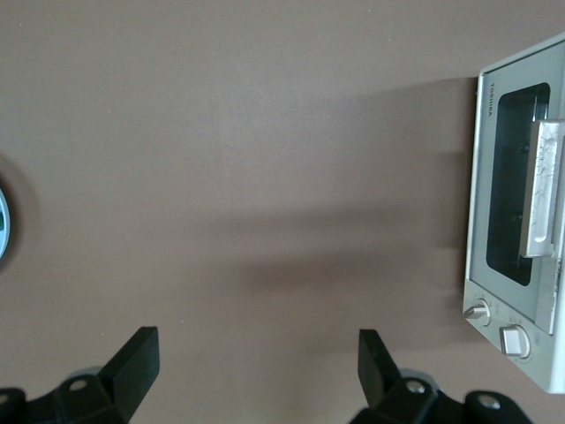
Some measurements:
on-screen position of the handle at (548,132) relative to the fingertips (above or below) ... Above
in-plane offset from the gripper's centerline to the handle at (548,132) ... Right by 10.1in / up by 4.2in
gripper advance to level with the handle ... 7.0in
